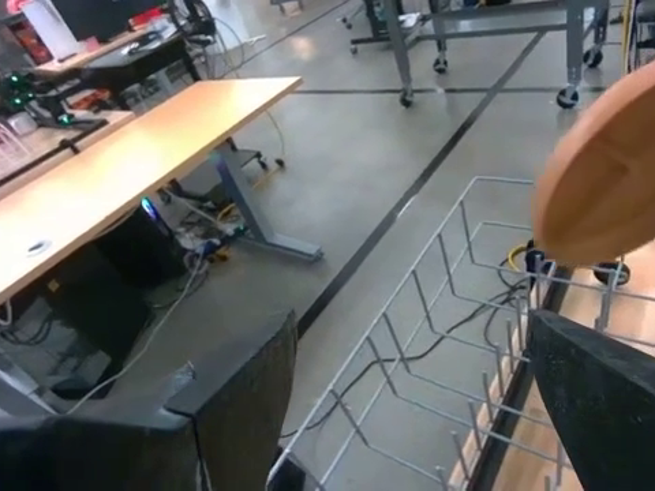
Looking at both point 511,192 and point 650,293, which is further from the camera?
point 511,192

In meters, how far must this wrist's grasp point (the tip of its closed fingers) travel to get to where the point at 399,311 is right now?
1.703

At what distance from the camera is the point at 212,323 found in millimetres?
2072

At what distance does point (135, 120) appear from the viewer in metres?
2.069

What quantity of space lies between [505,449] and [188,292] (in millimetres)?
2045

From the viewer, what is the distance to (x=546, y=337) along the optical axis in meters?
0.091

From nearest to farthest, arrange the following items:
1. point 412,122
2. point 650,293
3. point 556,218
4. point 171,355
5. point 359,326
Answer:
point 556,218, point 650,293, point 359,326, point 171,355, point 412,122

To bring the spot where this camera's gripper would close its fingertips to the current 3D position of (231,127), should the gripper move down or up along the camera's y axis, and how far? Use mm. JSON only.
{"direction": "up", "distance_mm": 446}

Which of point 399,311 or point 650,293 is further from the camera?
point 399,311

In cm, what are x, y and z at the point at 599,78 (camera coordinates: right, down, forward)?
(165.3, -101.9, 251.9)

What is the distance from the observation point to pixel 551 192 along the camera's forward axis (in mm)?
293

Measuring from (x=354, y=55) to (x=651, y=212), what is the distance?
4.261 meters

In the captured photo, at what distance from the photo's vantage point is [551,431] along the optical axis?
1.474 ft

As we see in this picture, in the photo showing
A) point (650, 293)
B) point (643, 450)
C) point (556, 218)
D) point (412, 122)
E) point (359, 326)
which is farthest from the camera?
point (412, 122)

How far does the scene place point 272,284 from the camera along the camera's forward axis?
2.135 meters

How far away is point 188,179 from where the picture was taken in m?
3.056

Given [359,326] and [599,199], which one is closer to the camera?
[599,199]

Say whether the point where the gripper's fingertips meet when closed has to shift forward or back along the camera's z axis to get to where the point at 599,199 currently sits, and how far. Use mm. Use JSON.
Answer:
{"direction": "forward", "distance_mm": 226}

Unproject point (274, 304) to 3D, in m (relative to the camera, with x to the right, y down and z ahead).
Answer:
(-0.231, 0.267, 2.024)

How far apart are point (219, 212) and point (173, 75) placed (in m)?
0.790

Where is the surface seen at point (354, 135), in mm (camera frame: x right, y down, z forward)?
(186, -743, 2998)

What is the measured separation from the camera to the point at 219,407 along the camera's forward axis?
65 mm

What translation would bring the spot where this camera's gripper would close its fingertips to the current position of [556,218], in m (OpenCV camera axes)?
(0.151, -0.040, 0.210)

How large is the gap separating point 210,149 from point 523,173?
1489 mm

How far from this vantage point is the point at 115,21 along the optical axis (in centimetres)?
232.4

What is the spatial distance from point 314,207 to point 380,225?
46.3 centimetres

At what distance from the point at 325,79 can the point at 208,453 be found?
416.8cm
